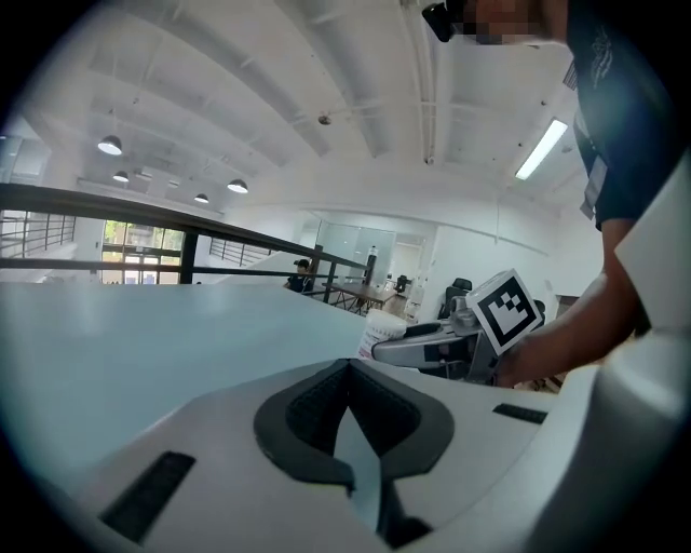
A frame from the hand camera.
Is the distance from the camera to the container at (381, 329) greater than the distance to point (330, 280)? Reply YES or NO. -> NO.
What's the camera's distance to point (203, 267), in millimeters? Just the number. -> 645
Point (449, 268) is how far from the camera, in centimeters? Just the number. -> 269.9
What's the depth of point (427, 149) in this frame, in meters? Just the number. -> 2.277
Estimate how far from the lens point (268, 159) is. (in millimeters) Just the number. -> 3635
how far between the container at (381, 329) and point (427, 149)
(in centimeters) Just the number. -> 344.1
